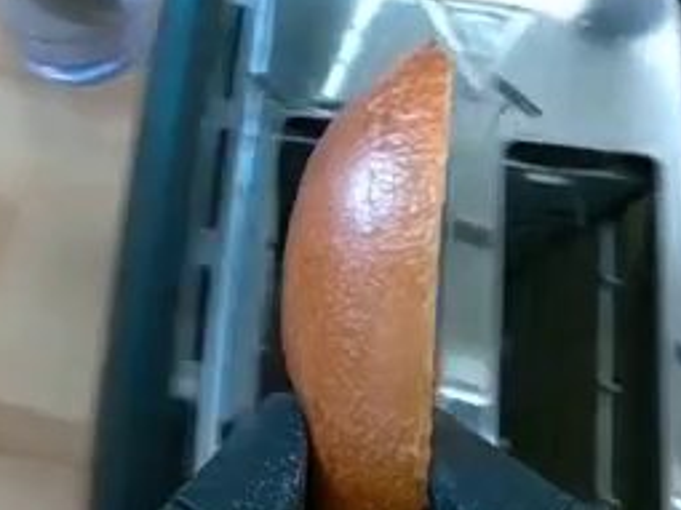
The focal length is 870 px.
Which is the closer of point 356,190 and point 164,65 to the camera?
point 356,190

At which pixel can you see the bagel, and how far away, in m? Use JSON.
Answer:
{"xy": [380, 321], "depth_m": 0.093}

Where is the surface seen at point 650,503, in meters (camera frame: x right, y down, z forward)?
(0.060, 0.049, 0.172)

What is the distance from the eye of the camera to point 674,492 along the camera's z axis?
17.0 cm

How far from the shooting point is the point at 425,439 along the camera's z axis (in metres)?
0.089

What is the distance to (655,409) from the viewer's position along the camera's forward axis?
17.6cm

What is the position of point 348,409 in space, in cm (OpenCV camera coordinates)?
(0.1, 1.6, 9.1)

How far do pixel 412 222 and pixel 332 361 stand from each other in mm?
18

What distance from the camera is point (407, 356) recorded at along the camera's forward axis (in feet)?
0.303

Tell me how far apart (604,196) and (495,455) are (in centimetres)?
11.9

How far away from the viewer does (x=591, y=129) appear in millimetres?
182

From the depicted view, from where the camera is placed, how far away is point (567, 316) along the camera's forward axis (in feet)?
0.666

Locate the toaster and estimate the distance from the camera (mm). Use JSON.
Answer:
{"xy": [206, 164], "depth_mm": 171}

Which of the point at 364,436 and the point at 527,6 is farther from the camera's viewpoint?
the point at 527,6

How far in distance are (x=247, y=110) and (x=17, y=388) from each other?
0.198 meters

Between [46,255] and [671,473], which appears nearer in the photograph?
[671,473]

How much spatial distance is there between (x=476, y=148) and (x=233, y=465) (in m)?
0.111

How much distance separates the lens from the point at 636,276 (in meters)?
0.186

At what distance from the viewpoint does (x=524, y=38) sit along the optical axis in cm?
18.5
